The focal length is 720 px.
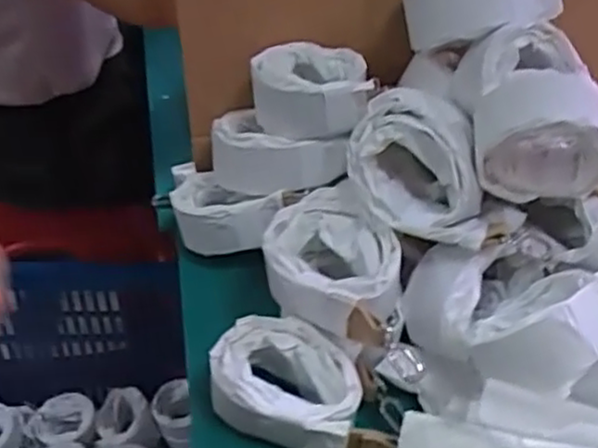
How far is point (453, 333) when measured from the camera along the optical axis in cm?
50.7

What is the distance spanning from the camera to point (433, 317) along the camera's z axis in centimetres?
51.7

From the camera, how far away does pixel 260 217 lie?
0.587m

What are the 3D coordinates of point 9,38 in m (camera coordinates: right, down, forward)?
(-0.328, -0.211, 0.833)

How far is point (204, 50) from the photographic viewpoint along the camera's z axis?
24.44 inches

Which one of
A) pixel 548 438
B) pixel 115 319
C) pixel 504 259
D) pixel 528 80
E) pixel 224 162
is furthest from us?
pixel 115 319

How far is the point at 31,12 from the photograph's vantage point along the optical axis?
80.8 cm

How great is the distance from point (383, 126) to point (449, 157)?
5.6cm

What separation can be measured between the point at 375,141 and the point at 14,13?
1.633 ft

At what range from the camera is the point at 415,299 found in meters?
0.529

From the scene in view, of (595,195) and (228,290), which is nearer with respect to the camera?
(595,195)

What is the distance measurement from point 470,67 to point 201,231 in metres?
0.256

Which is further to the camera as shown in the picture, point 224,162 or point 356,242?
point 224,162

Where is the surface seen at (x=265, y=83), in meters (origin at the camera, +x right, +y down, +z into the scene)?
(-0.026, -0.110, 0.568)

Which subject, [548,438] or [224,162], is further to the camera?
[224,162]

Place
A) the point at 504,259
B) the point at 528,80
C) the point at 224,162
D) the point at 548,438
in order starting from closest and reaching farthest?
the point at 548,438 → the point at 528,80 → the point at 504,259 → the point at 224,162

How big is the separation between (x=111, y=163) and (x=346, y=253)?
0.595 m

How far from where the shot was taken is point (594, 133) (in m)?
0.472

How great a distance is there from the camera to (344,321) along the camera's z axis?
500 mm

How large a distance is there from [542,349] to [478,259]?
9.2 cm

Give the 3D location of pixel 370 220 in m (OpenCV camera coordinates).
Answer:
(0.053, -0.002, 0.538)

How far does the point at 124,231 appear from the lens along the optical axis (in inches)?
44.23
